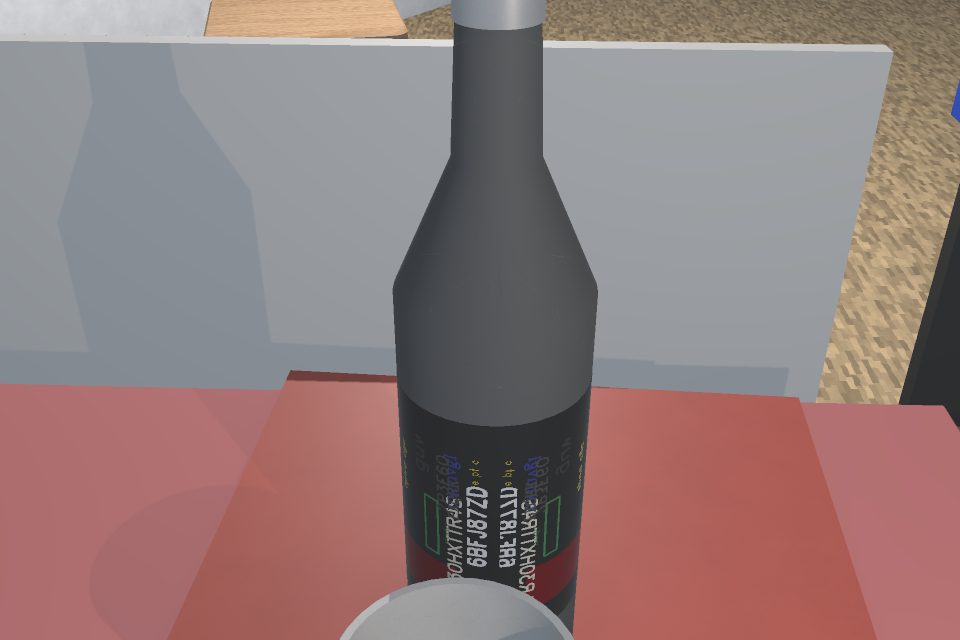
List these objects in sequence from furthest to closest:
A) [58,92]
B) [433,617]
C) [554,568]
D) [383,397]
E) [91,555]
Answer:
[58,92]
[383,397]
[91,555]
[554,568]
[433,617]

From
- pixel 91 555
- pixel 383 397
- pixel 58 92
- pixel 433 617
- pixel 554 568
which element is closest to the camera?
pixel 433 617

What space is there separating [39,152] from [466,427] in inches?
23.97

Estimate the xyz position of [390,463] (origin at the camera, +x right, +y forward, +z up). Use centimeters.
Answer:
(-5.2, 56.2, -8.3)

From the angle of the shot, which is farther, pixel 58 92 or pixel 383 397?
pixel 58 92

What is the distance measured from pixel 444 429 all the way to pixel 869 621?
249mm

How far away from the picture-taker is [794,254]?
32.63 inches

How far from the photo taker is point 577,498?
391mm

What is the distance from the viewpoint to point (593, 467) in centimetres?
55.9

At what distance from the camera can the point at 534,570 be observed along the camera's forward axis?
389 mm

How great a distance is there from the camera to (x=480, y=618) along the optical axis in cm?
34.5

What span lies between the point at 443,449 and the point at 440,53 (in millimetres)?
468

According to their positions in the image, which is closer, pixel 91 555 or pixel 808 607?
pixel 808 607

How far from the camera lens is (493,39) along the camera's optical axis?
0.30m

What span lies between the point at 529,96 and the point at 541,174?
0.03 meters

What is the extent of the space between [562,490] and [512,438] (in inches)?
1.58

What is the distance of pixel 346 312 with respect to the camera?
875 millimetres

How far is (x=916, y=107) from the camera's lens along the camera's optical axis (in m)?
3.09

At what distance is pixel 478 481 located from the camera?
14.20 inches

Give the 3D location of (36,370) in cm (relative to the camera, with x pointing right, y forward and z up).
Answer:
(-42.0, 92.1, -4.8)

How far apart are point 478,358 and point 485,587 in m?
0.08

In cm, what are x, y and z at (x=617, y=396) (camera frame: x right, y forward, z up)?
(8.8, 61.9, -4.9)
